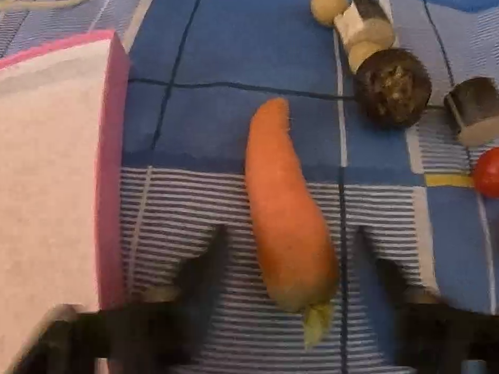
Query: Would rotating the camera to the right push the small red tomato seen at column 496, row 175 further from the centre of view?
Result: no
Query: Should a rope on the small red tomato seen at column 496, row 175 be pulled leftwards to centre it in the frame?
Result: yes
